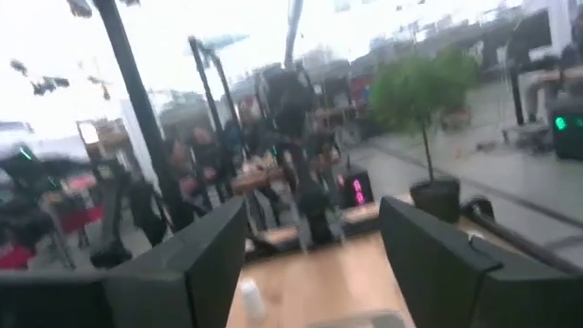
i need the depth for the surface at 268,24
Maybe 405.0 cm.
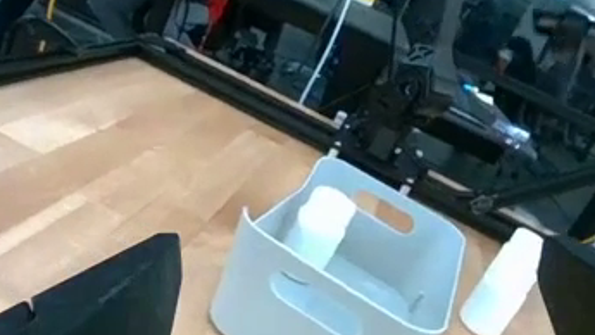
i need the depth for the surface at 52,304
Maybe 7.4 cm.
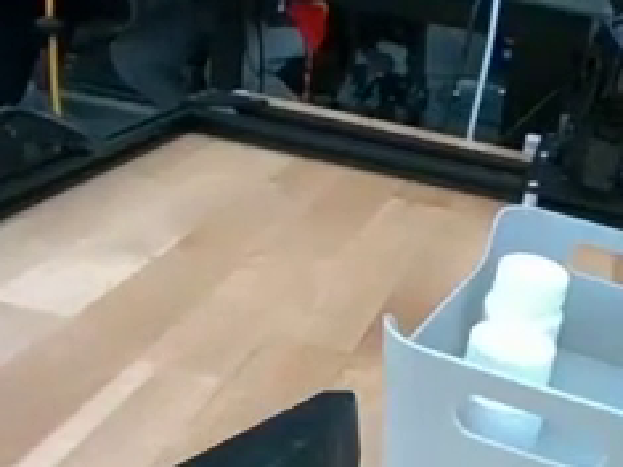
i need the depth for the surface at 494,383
Maybe 30.9 cm.
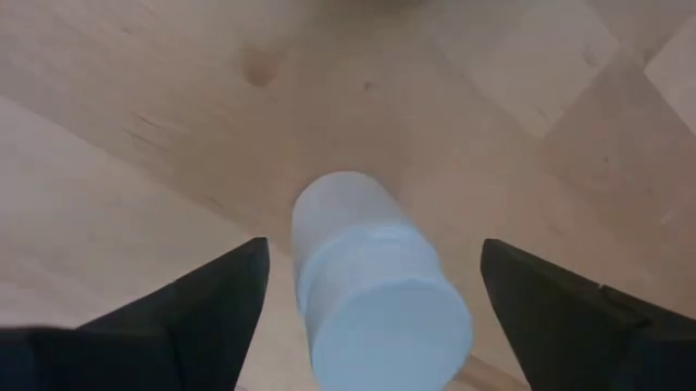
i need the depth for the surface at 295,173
Maybe 13.0 cm.
